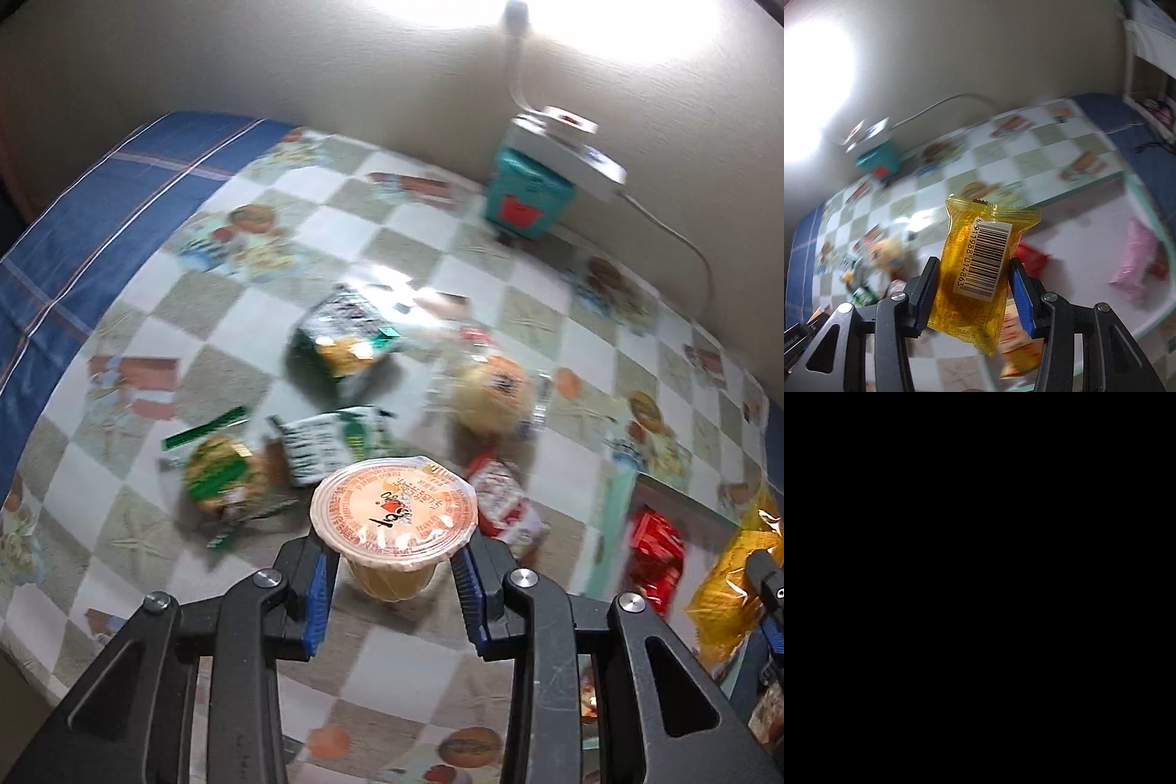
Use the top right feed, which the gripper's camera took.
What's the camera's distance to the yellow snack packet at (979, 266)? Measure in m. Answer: about 0.107 metres
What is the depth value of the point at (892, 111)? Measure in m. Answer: about 0.366 metres
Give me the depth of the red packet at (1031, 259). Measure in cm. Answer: about 21.2 centimetres
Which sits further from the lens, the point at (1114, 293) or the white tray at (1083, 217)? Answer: the white tray at (1083, 217)
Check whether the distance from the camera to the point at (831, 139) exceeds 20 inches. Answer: no
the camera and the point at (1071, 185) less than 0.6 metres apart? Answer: yes
